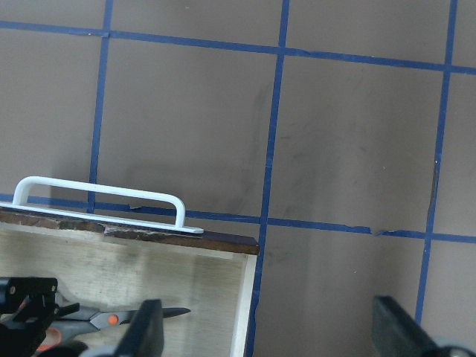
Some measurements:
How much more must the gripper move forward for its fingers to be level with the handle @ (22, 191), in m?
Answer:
Around 0.180 meters forward.
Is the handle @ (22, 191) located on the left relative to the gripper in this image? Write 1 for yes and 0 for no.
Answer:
1
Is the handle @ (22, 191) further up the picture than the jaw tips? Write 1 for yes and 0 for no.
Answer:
1.
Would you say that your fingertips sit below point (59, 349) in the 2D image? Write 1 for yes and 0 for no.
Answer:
0.
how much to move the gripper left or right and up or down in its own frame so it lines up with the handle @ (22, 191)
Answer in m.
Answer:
You'd move 0.225 meters left and 0.029 meters up.
